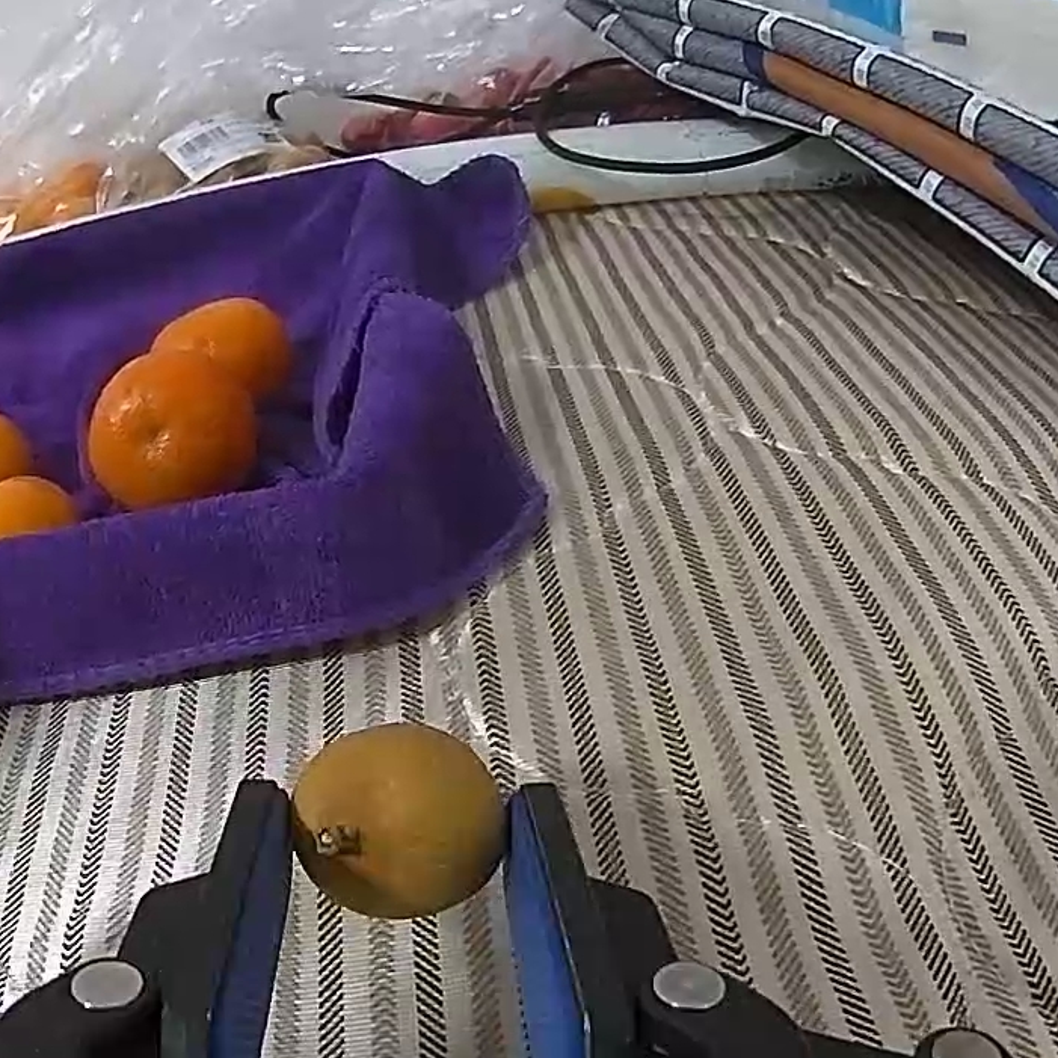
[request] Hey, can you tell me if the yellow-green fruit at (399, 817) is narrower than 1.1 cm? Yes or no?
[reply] no
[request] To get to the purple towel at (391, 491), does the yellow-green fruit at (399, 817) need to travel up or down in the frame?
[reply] up
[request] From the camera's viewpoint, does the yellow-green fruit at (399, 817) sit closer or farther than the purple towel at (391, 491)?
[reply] closer
